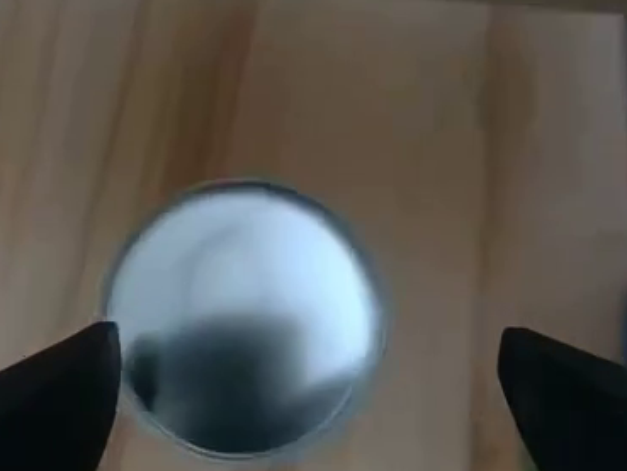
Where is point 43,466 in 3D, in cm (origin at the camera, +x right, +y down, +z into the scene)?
(-3.7, 3.2, 7.1)

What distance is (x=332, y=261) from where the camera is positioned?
0.14 meters

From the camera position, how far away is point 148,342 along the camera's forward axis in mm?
127

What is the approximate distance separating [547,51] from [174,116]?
180 mm

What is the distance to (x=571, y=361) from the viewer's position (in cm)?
9.1

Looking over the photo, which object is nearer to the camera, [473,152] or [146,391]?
[146,391]

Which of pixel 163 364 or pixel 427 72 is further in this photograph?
pixel 427 72

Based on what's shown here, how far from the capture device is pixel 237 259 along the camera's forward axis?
133 millimetres

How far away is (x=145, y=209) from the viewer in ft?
0.75

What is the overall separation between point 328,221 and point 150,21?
0.17 meters

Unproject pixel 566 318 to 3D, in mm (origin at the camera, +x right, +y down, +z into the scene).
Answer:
(109, 36, 243)

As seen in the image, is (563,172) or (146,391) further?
(563,172)

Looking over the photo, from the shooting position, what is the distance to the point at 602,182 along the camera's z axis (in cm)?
26.2

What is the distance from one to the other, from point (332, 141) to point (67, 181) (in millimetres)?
116

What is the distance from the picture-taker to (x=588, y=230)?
25.5 centimetres

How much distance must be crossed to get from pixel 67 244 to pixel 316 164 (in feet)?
0.36

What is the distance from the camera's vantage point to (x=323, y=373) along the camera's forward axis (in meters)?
0.13

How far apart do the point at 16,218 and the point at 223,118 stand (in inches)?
3.83

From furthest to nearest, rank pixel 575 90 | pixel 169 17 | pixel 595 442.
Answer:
pixel 575 90 → pixel 169 17 → pixel 595 442

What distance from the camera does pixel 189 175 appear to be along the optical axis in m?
0.23

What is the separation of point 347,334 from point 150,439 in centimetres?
11.6

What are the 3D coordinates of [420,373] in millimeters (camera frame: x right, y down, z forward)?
(44, 57, 228)

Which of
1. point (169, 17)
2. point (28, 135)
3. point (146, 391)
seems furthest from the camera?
point (169, 17)
